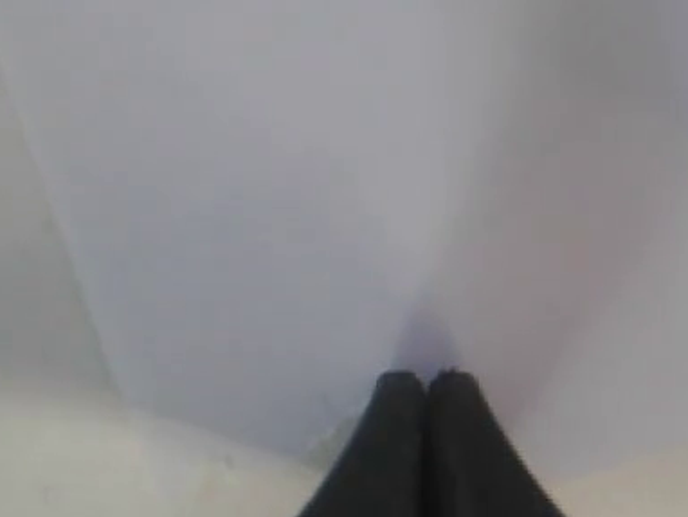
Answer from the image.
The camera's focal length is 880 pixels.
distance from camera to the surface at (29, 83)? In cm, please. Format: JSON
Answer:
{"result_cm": 11.4}
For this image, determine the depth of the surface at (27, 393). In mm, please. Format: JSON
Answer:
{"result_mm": 123}
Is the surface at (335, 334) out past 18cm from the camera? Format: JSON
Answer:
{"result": false}
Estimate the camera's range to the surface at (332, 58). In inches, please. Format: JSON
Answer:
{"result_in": 4.5}
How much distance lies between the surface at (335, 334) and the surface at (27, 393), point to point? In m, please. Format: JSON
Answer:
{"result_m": 0.041}
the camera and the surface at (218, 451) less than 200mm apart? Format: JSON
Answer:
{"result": true}
